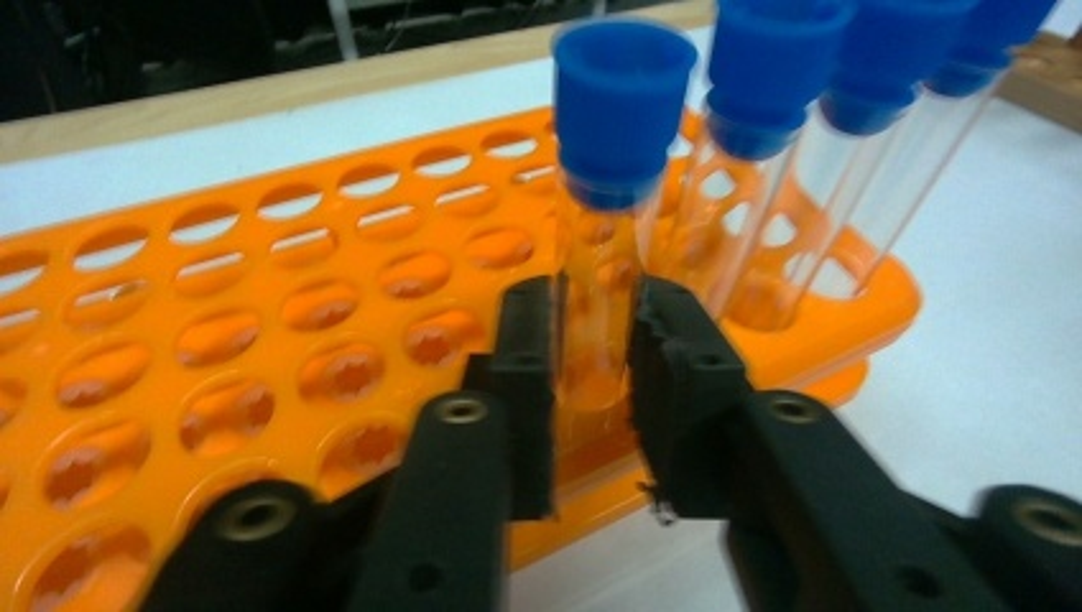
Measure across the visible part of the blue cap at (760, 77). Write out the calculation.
True span ≈ 1.5 cm
Edge pixels: (709, 74), (826, 82)
Span in the image = √((826 - 709)² + (82 - 74)²) = 117 px
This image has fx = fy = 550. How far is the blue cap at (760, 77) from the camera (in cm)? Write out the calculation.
Distance from the camera = focal length · true span / span in the image = 550 · 1.5 / 117 = 7.1 cm
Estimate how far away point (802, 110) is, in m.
0.074
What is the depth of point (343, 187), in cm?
16.4
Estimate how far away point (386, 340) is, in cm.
12.0
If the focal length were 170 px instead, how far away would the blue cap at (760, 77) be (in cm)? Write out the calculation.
Distance from the camera = focal length · true span / span in the image = 170 · 1.5 / 117 = 2.2 cm
